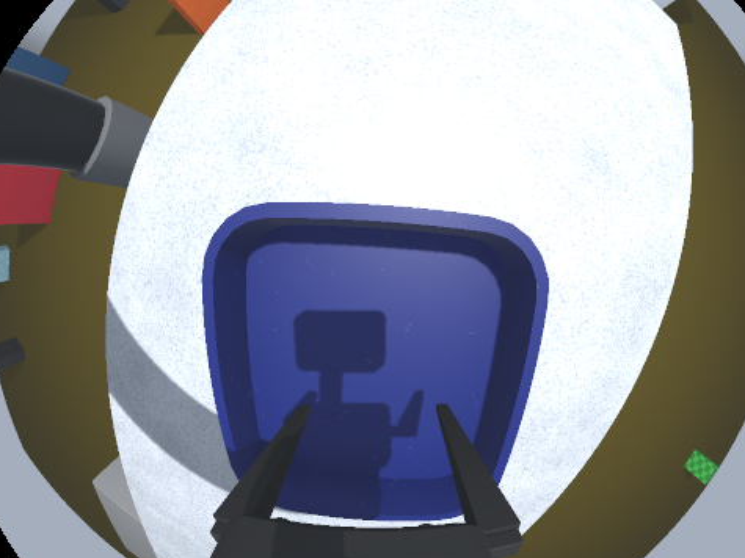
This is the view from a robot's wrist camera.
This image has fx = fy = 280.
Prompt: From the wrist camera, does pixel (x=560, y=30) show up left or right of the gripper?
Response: It's right for pixel (x=560, y=30).

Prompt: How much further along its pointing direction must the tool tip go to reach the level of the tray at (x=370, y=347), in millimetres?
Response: Close to 45mm.

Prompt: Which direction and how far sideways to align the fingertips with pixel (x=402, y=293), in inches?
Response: Close to 0.7in to the right.

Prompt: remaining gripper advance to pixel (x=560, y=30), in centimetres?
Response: Around 5.3cm to go.

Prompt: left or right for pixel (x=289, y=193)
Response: Left.

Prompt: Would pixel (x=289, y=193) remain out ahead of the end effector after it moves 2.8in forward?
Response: No

